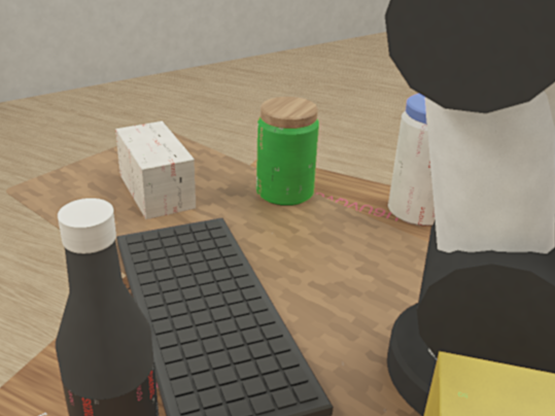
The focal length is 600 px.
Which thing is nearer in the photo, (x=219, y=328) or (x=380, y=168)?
(x=219, y=328)

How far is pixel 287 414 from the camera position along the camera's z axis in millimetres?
487

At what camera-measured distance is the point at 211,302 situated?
0.593 metres

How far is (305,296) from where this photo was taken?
24.98 inches

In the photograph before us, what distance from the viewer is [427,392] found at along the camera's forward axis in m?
0.491

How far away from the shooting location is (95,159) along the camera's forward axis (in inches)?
34.68

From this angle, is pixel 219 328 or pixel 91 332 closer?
pixel 91 332

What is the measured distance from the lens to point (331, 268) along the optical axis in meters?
0.677

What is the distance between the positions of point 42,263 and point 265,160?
1465 millimetres

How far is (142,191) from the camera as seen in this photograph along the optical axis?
2.391 ft

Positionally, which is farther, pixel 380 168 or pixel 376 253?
pixel 380 168

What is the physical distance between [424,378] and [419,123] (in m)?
0.310

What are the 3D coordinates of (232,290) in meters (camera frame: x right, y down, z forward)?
(-0.046, 0.084, 0.612)

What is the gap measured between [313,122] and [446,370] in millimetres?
447

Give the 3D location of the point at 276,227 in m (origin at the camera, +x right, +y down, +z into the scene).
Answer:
(-0.002, 0.023, 0.744)

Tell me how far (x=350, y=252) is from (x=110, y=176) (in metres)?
0.358

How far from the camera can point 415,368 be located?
508 millimetres

